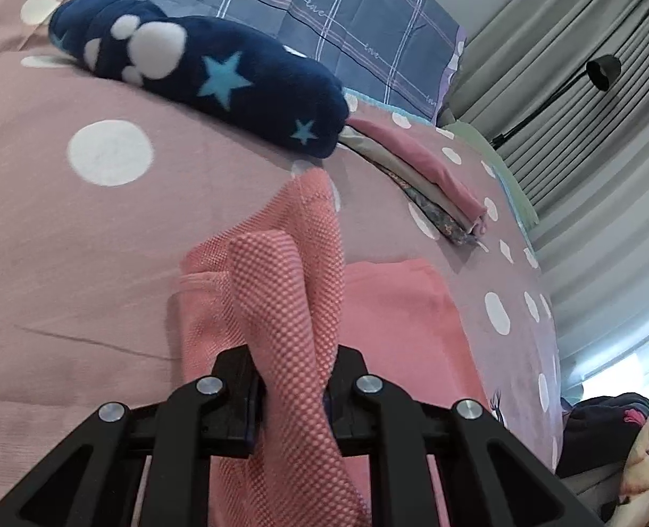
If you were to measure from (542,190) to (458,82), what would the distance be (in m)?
0.70

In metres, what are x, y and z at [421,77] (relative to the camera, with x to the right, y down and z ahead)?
(0.385, -0.690, 1.067)

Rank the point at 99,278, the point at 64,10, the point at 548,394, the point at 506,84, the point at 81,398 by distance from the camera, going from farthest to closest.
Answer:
the point at 506,84 > the point at 548,394 > the point at 64,10 > the point at 99,278 > the point at 81,398

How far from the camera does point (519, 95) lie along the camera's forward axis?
1.16 meters

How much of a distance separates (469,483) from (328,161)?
36.5cm

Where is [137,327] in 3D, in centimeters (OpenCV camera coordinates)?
(-9.7, 3.5, 15.1)

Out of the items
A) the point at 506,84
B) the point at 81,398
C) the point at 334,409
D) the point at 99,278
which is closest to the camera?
the point at 334,409

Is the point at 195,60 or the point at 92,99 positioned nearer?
the point at 92,99

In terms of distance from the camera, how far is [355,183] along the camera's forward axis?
0.39 metres

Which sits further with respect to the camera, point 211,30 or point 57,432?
point 211,30

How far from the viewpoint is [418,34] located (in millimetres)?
957

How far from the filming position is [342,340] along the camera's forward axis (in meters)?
0.24

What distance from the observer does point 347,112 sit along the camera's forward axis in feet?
0.99

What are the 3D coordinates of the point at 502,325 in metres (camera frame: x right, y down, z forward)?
(0.277, 0.099, 0.450)

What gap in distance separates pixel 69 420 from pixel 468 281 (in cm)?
47.7

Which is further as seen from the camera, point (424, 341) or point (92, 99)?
point (424, 341)

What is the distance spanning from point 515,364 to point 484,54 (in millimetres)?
1529

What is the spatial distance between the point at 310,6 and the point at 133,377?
0.96 meters

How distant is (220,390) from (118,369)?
0.09 metres

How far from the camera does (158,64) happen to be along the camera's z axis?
24.3 cm

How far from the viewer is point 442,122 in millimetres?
1355

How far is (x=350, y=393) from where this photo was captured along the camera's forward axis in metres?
0.08

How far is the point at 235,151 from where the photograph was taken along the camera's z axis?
280 mm
